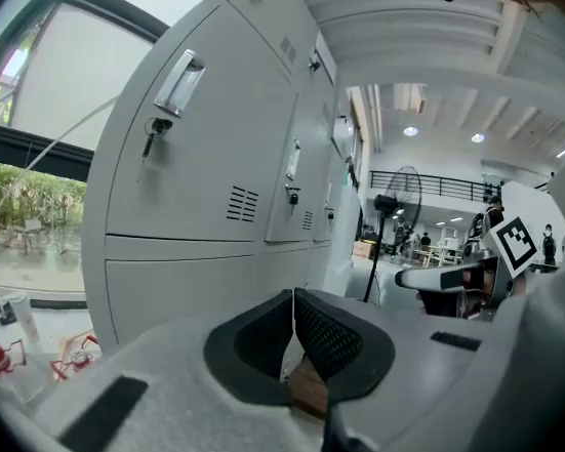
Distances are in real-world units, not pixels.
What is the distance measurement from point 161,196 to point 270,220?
231 mm

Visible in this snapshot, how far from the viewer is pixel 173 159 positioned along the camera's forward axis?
172mm

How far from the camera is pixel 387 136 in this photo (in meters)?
4.783

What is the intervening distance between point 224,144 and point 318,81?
0.495 meters

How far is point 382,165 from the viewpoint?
16.649 ft

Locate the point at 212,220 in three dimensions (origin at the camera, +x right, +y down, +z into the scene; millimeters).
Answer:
(-114, -7, 242)

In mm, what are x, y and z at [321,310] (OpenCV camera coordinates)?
(21, 47, 79)

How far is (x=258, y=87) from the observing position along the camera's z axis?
0.804 feet

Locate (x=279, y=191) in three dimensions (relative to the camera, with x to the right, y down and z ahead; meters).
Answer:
(-0.008, -0.084, 0.366)

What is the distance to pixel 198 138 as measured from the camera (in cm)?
19.0

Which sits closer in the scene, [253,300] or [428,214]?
[253,300]

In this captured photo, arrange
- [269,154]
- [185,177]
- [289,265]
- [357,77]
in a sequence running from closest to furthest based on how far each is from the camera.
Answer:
[185,177]
[269,154]
[289,265]
[357,77]

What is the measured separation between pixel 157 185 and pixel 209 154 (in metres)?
0.090

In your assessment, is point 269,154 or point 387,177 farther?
point 387,177

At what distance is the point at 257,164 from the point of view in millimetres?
296

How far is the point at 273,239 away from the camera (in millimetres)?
384

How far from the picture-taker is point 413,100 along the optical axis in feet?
9.367

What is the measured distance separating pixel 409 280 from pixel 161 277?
33.1 cm

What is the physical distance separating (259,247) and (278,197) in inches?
5.01

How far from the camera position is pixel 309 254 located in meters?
0.593

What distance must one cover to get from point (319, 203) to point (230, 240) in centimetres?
40.2

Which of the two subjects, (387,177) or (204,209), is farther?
(387,177)

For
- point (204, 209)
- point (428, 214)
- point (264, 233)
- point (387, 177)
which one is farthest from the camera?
point (387, 177)
